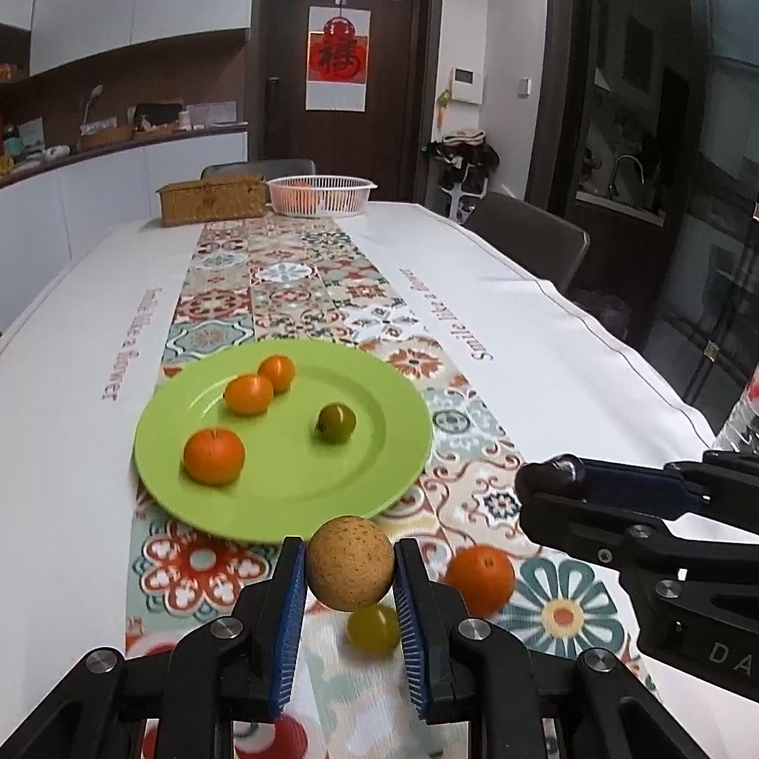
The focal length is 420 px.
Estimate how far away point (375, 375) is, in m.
0.353
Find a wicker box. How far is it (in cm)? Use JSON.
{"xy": [223, 196], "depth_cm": 82.2}
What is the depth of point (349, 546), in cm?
10.9
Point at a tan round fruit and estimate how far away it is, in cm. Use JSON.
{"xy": [348, 569], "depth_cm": 10.6}
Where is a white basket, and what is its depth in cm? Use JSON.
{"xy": [295, 196], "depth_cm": 82.3}
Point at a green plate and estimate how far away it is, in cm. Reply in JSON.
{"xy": [295, 483], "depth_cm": 27.8}
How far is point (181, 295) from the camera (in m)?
0.519
